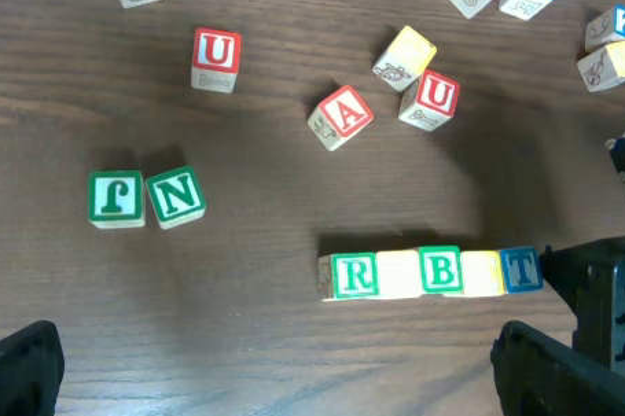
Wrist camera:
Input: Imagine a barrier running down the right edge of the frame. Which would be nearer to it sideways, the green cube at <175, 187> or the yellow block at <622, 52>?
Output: the yellow block
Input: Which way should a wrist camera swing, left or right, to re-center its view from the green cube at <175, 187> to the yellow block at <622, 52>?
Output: right
